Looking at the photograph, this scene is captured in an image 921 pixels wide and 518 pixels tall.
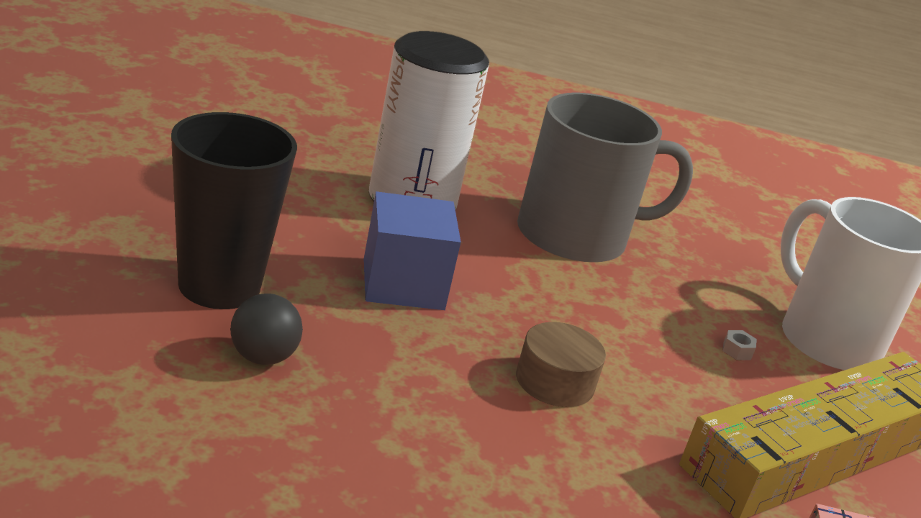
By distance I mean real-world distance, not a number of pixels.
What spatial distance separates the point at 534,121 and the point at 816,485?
0.468 meters

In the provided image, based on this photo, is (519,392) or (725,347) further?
(725,347)

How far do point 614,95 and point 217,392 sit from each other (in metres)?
0.611

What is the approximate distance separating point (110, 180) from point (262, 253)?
172 mm

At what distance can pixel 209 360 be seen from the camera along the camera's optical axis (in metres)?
0.630

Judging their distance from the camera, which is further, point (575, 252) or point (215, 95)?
point (215, 95)

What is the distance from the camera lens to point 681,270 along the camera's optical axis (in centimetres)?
82.6

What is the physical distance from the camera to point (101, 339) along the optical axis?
62.7 centimetres

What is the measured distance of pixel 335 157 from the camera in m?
0.869

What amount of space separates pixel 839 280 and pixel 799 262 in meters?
0.147

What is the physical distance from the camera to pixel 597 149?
0.763 m

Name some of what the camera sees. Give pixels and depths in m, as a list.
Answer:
- nut (739, 344): 0.735 m
- ball (266, 329): 0.612 m

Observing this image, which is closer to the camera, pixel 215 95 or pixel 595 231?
pixel 595 231

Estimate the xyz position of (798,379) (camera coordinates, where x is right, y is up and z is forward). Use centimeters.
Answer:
(21.9, -7.8, 73.2)

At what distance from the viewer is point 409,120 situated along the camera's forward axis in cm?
76.7

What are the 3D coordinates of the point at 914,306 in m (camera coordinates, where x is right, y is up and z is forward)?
(0.342, -0.036, 0.850)

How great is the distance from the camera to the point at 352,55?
1053 mm

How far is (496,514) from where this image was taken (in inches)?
22.47
